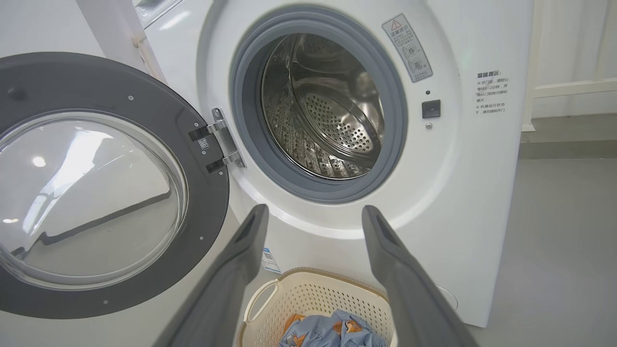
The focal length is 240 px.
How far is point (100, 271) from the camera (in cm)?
40.4
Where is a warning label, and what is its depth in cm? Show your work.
Position in the image: (397, 28)
Opposite edges: (392, 19), (425, 78)
Size in the image = √((425 - 392)² + (78 - 19)²) = 68 px
Real size ≈ 7.9 cm
Depth = focal length · real size / size in the image = 240 · 7.9 / 68 = 27.9 cm
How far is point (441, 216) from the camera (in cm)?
34.7
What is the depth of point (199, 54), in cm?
40.8
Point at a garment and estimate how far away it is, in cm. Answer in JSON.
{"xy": [341, 330], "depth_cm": 45.8}
